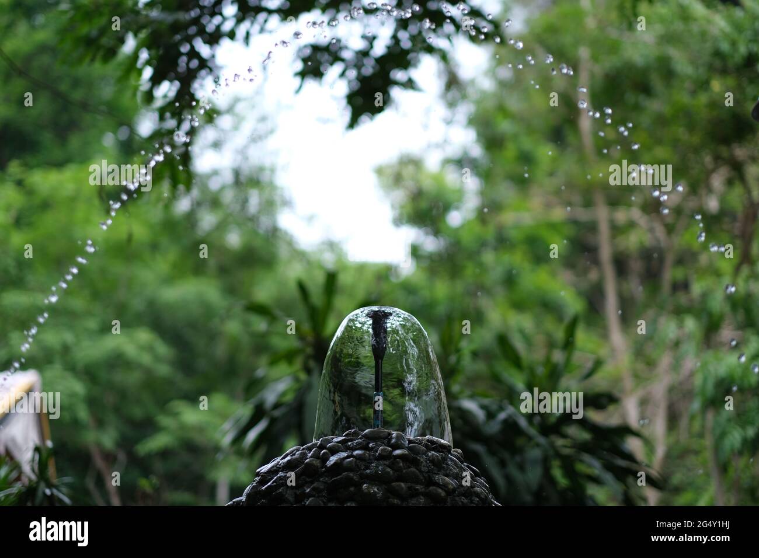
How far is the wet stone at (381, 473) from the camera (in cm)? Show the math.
Edge pixels: (363, 471), (396, 477)
Actual size: about 5.8 cm
Size in pixels = sqrt((396 - 363)^2 + (477 - 471)^2) = 34 px
Focal length: about 760 px
Distance from the camera = focal length * actual size / size in pixels = 760 * 5.8 / 34 = 129.6 cm
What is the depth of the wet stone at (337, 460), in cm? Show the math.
Edge pixels: (325, 466), (348, 453)
Actual size: about 4.6 cm
Size in pixels = sqrt((348 - 325)^2 + (466 - 453)^2) = 26 px
Distance from the camera = focal length * actual size / size in pixels = 760 * 4.6 / 26 = 134.5 cm
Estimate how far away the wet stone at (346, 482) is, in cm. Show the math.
Edge pixels: (329, 488), (359, 477)
Actual size: about 5.6 cm
Size in pixels = sqrt((359 - 329)^2 + (488 - 477)^2) = 32 px
Distance from the camera = focal length * actual size / size in pixels = 760 * 5.6 / 32 = 133.0 cm
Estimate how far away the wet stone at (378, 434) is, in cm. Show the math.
Edge pixels: (362, 434), (391, 434)
Actual size: about 5.5 cm
Size in pixels = 391 - 362 = 29 px
Distance from the camera = focal length * actual size / size in pixels = 760 * 5.5 / 29 = 144.1 cm
